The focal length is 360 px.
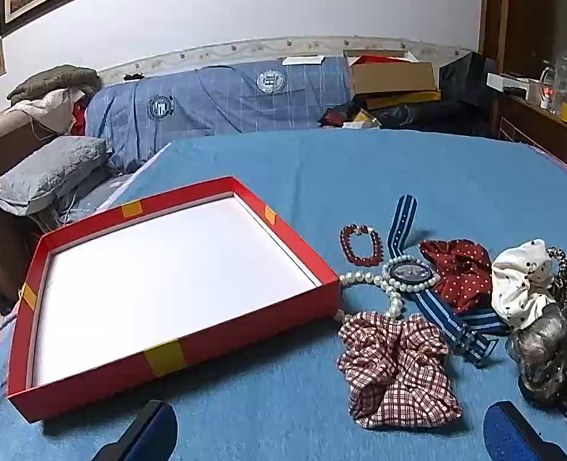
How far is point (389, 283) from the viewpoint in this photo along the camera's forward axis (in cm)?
30.3

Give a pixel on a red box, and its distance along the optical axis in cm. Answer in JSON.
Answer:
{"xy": [239, 322], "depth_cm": 23.5}

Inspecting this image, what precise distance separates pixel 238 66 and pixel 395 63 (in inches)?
31.39

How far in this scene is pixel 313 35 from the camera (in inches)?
68.49

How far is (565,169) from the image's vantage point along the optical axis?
0.58 metres

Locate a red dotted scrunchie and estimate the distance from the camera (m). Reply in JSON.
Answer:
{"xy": [459, 267], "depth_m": 0.292}

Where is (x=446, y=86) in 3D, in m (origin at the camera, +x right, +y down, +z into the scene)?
(0.765, -0.746, 1.569)

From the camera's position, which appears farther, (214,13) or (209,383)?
(214,13)

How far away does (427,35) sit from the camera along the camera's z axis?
1.65 metres

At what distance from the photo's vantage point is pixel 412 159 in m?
0.60

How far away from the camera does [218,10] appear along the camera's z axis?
1717 mm

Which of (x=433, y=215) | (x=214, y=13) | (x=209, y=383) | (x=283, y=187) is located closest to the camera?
(x=209, y=383)

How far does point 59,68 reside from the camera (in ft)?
5.56

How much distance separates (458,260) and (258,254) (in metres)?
0.19

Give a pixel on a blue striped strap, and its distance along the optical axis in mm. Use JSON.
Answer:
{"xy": [413, 273], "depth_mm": 310}

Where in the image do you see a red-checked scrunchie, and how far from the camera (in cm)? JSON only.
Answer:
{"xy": [396, 370], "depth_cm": 20.9}

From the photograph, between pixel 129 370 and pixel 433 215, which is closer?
pixel 129 370

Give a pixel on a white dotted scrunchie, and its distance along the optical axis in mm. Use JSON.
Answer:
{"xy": [523, 284], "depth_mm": 238}

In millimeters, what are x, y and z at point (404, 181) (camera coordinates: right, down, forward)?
(175, -77, 514)

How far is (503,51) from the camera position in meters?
1.18

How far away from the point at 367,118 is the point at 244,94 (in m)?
0.66

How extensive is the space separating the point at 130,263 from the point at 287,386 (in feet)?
0.72

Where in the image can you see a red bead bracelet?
[360,244]
